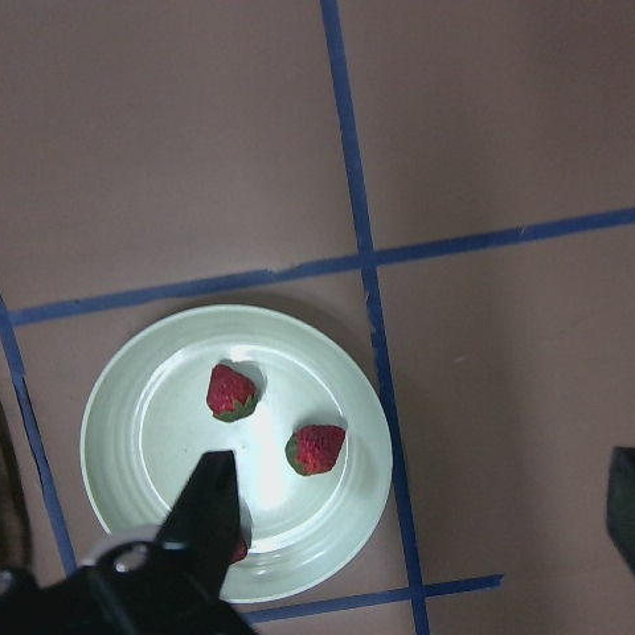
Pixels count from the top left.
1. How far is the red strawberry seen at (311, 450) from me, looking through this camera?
About 0.384 m
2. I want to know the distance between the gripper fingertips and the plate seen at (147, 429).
About 0.297 m
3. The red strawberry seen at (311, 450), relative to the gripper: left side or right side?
Left
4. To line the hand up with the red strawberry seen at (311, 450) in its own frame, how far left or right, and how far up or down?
0.057 m to the left; 0.091 m down
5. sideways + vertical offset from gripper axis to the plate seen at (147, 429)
0.167 m to the left; 0.086 m down
